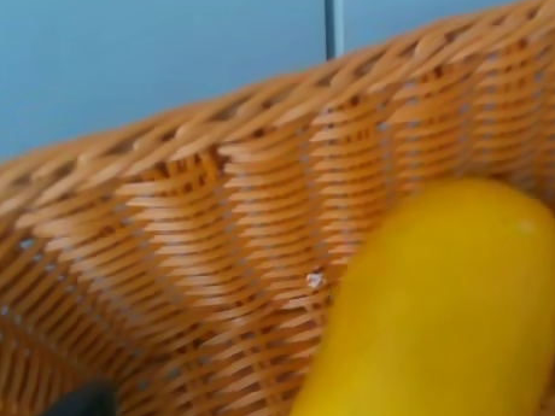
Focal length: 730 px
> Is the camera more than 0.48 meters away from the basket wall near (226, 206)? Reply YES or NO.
NO
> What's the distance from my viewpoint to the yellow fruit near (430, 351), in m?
0.182 meters
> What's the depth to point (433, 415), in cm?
17.5 centimeters
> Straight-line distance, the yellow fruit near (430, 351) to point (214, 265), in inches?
3.0 inches
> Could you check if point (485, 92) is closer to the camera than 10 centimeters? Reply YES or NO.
NO
